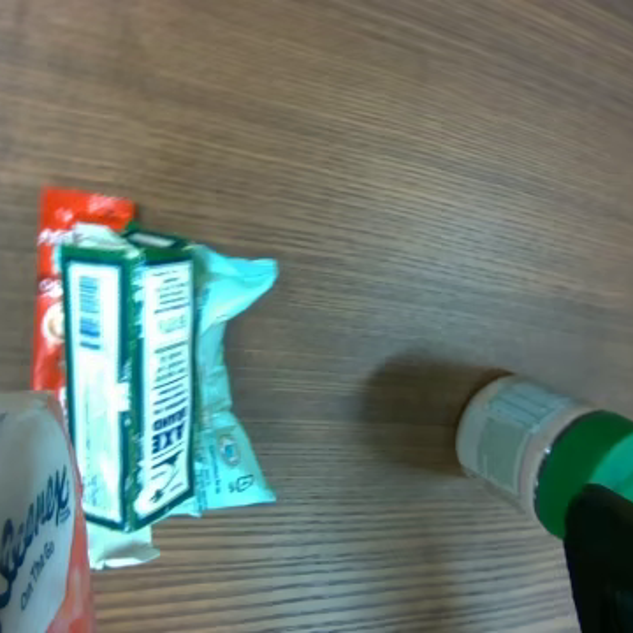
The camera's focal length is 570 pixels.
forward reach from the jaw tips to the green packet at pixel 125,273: 8.5 centimeters
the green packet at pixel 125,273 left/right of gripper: Left
